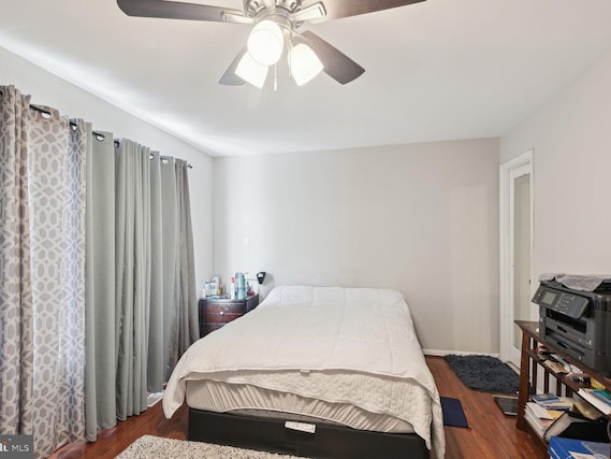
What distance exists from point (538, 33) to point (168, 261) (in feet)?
10.9

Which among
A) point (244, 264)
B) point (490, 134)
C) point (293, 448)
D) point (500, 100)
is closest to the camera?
point (293, 448)

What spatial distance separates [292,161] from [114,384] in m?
3.01

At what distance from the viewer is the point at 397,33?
1685 mm

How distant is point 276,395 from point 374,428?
2.01 feet

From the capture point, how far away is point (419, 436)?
1.75 m

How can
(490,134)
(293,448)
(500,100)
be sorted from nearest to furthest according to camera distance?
(293,448), (500,100), (490,134)

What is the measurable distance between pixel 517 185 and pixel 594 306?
2.21 metres

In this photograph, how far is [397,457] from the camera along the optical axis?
177 cm

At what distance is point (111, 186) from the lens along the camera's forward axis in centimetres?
231

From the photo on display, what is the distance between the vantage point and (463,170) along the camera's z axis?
3.62 metres

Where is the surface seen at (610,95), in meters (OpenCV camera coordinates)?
(1.83, -0.81, 1.86)

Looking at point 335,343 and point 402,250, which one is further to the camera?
point 402,250

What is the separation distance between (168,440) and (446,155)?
3.83 metres

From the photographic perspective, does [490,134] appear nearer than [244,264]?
Yes

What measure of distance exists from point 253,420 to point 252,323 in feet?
2.53

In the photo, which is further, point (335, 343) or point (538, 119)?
point (538, 119)

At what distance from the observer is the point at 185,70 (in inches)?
81.1

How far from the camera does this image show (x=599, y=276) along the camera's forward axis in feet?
5.19

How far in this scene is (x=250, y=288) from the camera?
13.4ft

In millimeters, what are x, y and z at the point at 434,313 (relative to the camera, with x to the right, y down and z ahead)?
(1526, 993, 3663)

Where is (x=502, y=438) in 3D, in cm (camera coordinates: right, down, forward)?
(137, 145, 216)

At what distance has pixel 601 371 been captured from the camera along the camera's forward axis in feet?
4.62
